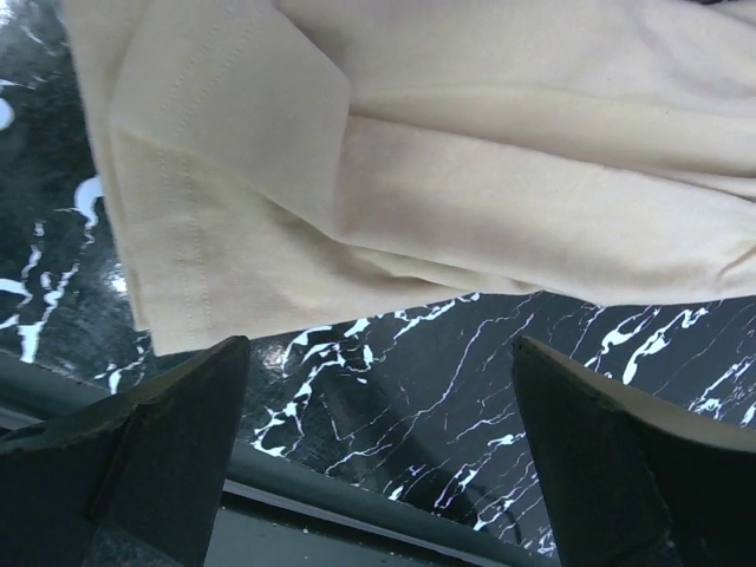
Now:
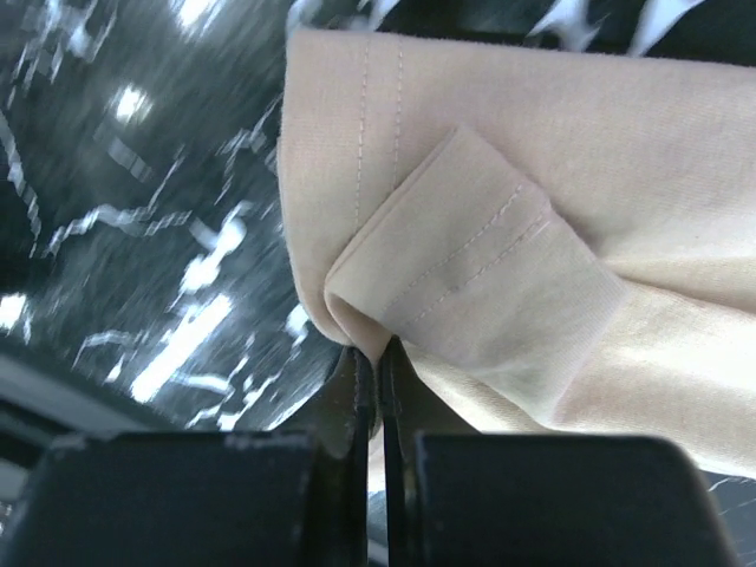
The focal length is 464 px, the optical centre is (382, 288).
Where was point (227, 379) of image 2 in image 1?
[21, 280]
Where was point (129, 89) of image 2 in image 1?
out of view
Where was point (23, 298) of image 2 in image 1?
out of view
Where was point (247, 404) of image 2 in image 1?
[49, 307]
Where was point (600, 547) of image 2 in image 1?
on the gripper
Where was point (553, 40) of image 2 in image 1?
out of view
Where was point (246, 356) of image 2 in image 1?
[37, 248]
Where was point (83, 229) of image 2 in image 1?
out of view
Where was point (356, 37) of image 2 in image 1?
out of view
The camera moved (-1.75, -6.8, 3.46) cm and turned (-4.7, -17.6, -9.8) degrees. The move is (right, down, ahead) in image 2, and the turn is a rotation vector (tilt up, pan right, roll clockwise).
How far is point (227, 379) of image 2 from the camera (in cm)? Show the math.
Same point in image 1: (21, 280)
Lens distortion: small
With the camera's turn undone = (21, 280) rotated by (4.7, 17.6, 9.8) degrees = (216, 205)
Shift in y = 205 − 379 = -174 px
Pixels from centre = 205 − 288 = -83 px
Depth = (focal length × move down − pixels from centre × move ahead) / shift = (464 × (-6.8) − (-83) × 3.46) / (-174) = (-3155.2 − (-287.18)) / (-174) = -2868.02 / (-174) = 16.5 cm
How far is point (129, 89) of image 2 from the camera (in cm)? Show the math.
Same point in image 1: out of view, so can't triangulate
Depth by eye ≈ 10.7 cm
